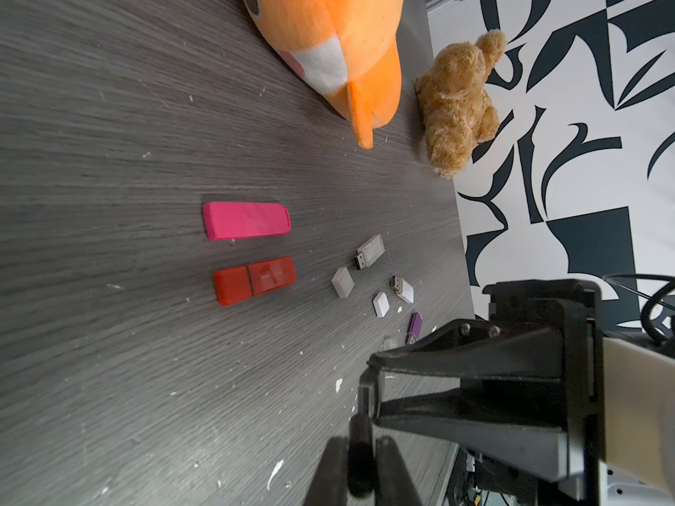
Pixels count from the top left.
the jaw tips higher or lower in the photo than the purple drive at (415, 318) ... lower
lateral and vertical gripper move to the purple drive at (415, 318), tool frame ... 7.3 centimetres to the right, then 13.3 centimetres down
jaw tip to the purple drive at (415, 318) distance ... 30.4 centimetres
